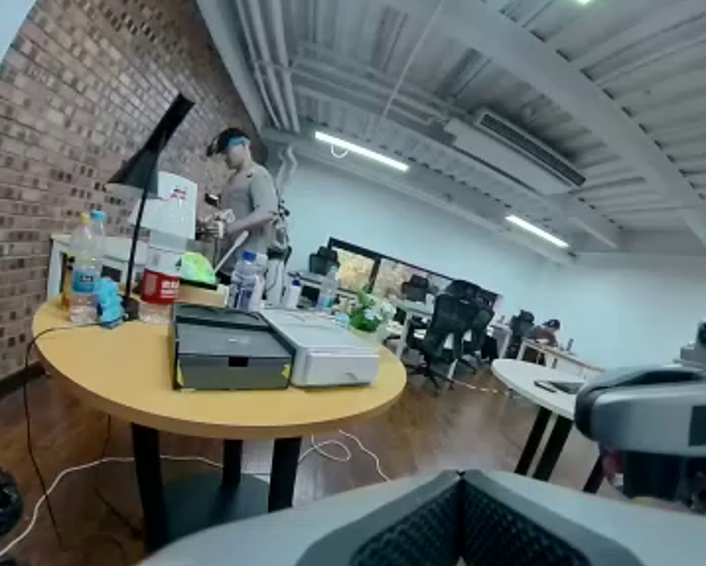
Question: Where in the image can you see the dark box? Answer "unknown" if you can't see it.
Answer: (229, 350)

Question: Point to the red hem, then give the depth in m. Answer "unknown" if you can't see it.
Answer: unknown

